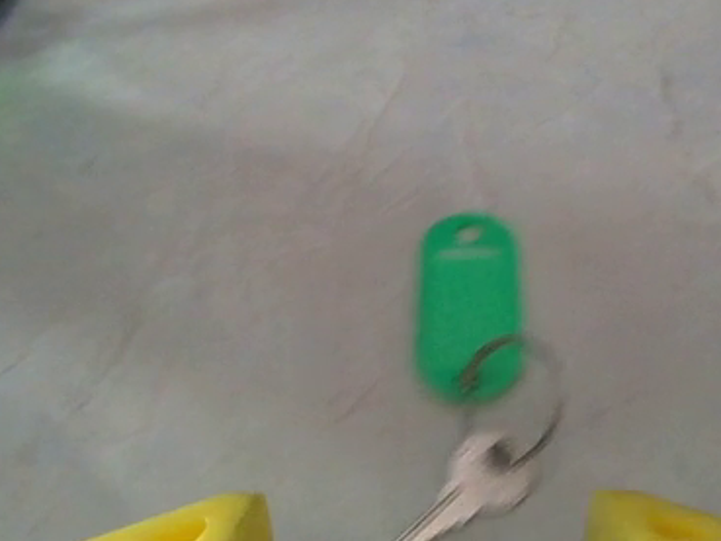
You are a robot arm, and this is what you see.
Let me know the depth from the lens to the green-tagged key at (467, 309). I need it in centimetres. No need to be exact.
About 16 cm from the camera.
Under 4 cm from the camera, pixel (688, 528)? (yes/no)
No.
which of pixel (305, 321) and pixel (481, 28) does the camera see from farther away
Probably pixel (481, 28).
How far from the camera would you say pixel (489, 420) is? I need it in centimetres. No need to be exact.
Roughly 15 cm from the viewpoint.
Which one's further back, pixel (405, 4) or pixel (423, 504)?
Pixel (405, 4) is the more distant one.
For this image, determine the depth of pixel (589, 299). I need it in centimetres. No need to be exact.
16 cm from the camera.
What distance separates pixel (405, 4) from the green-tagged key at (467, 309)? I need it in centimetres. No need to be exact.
About 12 cm.
